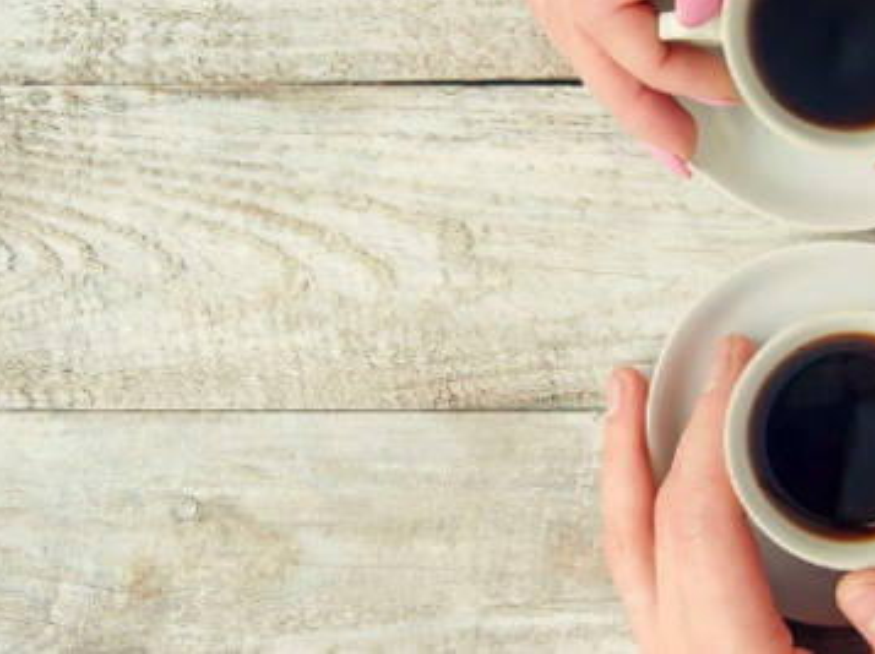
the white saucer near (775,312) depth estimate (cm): 53.5
